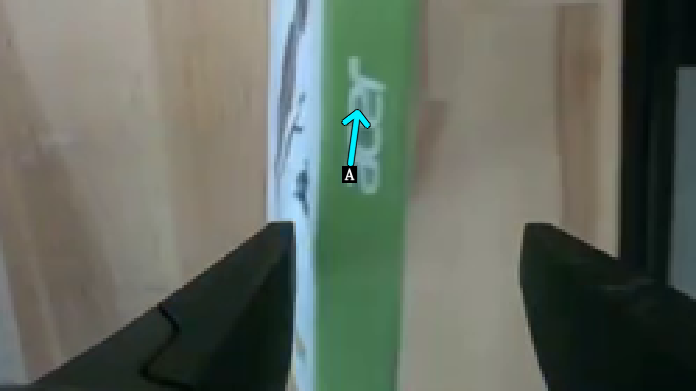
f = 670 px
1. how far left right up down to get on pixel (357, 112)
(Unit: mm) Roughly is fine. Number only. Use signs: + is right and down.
(-9, -25)
